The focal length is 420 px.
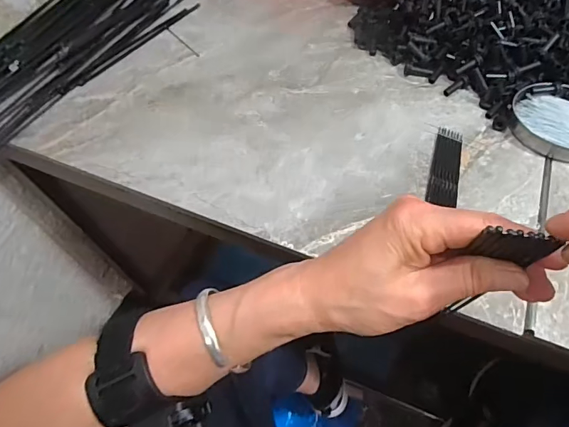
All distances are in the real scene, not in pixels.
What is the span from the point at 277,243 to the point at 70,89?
33.9 cm

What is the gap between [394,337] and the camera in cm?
102.4

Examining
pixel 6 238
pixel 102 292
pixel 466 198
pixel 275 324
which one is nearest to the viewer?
pixel 275 324

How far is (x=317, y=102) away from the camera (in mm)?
528

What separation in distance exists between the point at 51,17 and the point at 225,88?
0.258m

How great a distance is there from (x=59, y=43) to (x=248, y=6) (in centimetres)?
25.7

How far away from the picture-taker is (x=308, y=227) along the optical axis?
43.7 cm

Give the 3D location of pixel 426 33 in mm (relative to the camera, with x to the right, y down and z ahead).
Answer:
(199, -253, 544)

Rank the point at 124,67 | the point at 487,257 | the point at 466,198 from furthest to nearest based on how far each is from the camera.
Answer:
the point at 124,67
the point at 466,198
the point at 487,257

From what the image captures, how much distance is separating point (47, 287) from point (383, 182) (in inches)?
25.23

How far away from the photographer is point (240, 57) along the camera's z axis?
574 millimetres

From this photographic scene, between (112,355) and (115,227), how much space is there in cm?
67.0

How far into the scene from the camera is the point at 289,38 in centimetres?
59.1

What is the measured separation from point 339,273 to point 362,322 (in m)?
0.029

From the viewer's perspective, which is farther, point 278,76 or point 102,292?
point 102,292

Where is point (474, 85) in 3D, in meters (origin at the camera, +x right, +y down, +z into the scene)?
(0.254, -0.171, 0.514)

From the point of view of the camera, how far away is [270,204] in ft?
1.493

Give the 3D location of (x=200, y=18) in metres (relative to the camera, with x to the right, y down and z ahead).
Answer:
(-0.119, -0.288, 0.622)

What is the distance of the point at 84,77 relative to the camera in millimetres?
570

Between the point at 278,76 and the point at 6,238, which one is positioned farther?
the point at 6,238

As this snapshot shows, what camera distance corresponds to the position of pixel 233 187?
47.0 centimetres

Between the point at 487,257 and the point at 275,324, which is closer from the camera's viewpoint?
the point at 487,257

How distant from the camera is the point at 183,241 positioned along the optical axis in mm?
1087
